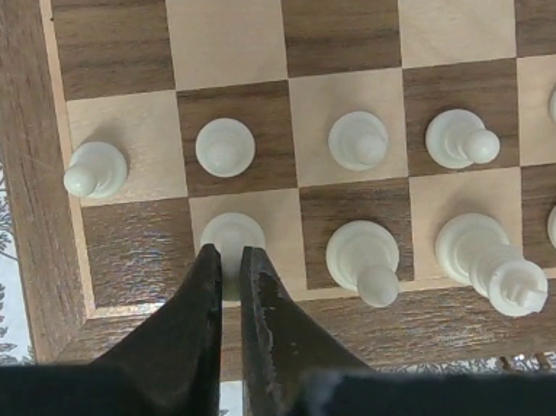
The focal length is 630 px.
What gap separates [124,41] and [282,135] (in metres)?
0.05

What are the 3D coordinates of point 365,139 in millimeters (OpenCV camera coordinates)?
(23, -18, 169)

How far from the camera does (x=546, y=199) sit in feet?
0.58

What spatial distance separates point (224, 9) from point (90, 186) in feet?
0.20

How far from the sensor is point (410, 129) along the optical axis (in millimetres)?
173

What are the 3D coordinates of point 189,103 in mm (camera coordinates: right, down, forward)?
(-24, -29, 169)

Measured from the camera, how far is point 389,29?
0.17 meters

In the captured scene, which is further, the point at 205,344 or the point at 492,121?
the point at 492,121

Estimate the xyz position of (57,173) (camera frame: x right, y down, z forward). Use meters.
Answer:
(-0.062, -0.010, 0.172)

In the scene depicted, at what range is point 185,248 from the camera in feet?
0.58

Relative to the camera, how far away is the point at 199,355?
8.2 cm

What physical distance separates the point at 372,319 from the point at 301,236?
3.2 centimetres

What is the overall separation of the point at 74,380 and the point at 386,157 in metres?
0.15

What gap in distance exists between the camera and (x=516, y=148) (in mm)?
175

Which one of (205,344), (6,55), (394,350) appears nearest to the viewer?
(205,344)

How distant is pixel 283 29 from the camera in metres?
0.17

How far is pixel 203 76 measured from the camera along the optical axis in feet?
0.55

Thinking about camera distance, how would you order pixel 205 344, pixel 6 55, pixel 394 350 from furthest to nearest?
pixel 394 350 > pixel 6 55 > pixel 205 344

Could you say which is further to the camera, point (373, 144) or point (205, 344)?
point (373, 144)

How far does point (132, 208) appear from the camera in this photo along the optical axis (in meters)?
0.17

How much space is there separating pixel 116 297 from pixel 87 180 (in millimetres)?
37

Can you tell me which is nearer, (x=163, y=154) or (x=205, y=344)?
(x=205, y=344)

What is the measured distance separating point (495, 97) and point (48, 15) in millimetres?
122
